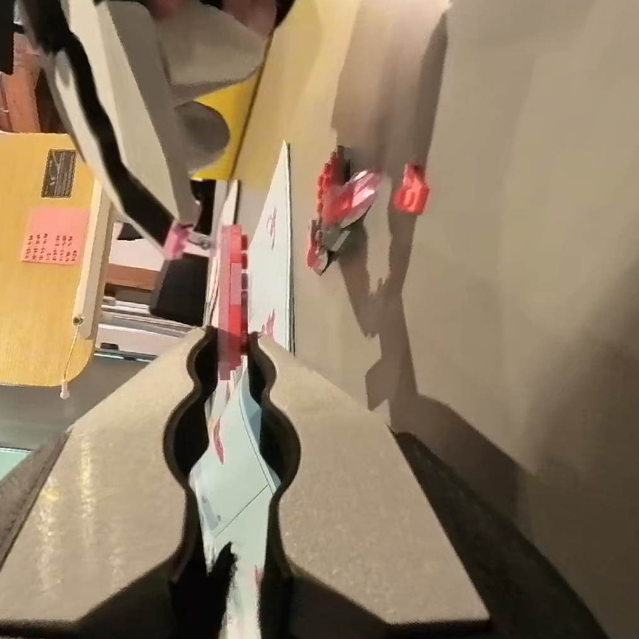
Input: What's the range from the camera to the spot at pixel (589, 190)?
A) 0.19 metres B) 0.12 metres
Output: B
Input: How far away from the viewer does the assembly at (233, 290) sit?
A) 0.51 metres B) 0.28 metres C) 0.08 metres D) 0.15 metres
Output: D
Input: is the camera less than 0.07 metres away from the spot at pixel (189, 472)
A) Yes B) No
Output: B
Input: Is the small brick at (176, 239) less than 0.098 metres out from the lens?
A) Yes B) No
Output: B
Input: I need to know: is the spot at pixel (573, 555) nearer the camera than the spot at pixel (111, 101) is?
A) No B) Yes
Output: B
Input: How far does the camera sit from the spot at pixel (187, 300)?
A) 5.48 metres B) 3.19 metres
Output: B
